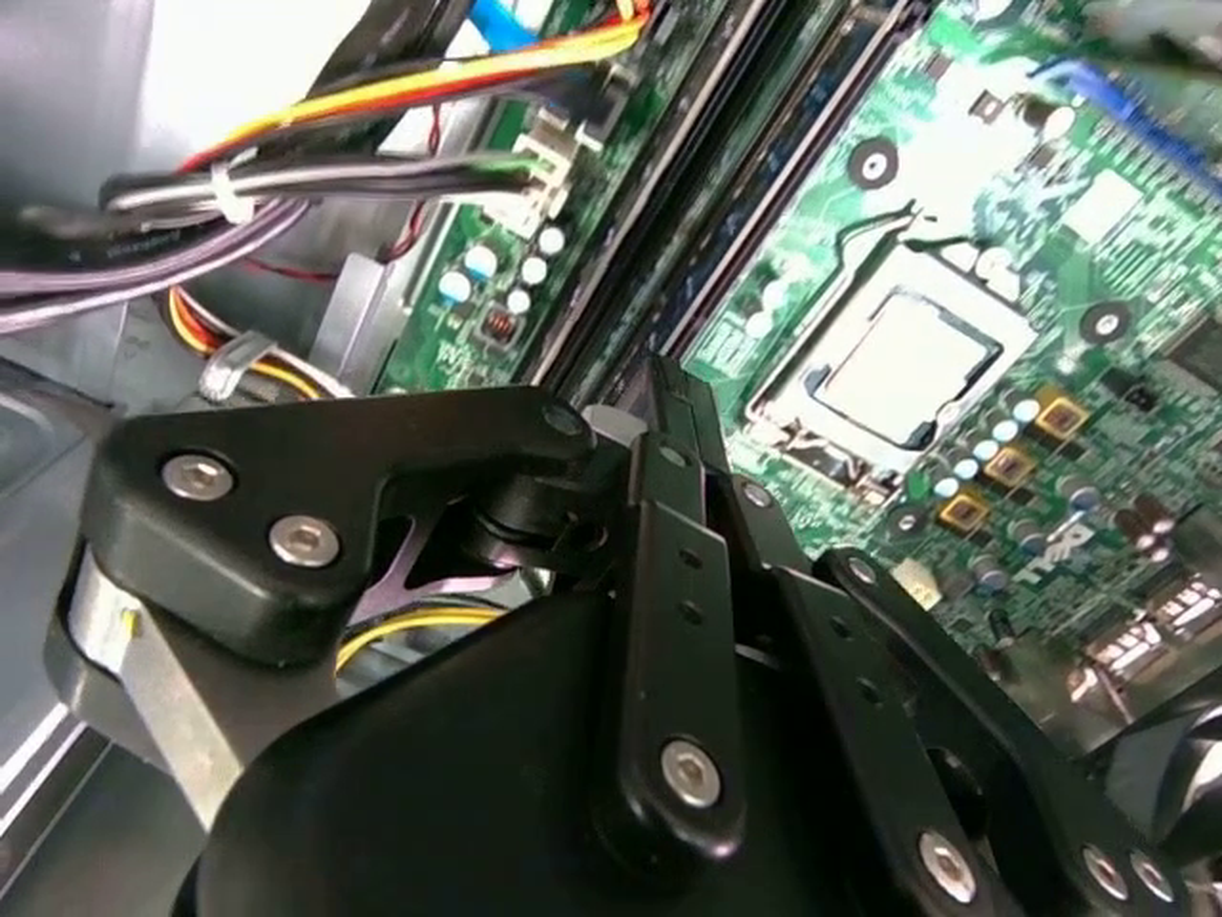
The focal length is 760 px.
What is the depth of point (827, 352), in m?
0.196
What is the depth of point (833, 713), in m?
0.077
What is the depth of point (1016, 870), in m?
0.082
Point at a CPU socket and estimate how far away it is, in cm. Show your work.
Pixel: (909, 335)
Opposite edges: (797, 460), (969, 273)
Size in the image = sqrt((969 - 797)^2 + (460 - 273)^2) = 254 px
Physical size ≈ 6.6 cm
Depth = focal length * physical size / size in the image = 760 * 6.6 / 254 = 19.7 cm
